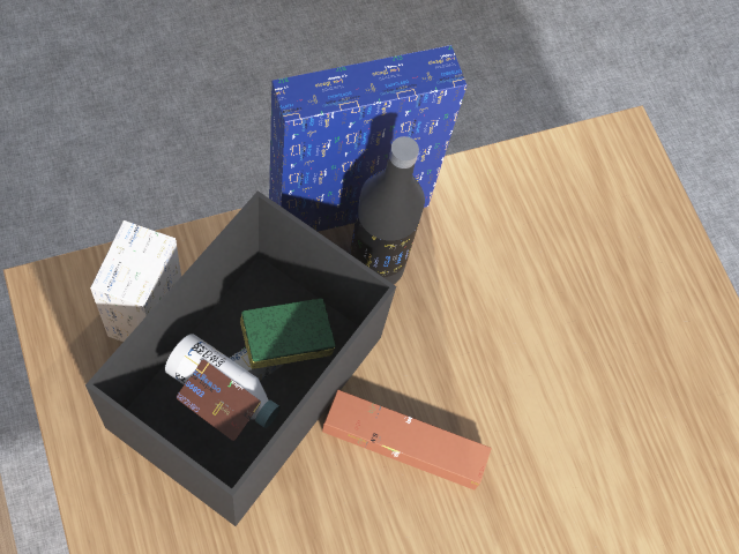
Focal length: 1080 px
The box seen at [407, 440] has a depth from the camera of 4.3 ft.
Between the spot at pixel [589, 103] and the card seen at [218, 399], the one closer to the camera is the card seen at [218, 399].
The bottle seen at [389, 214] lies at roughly 4.1 ft from the camera.
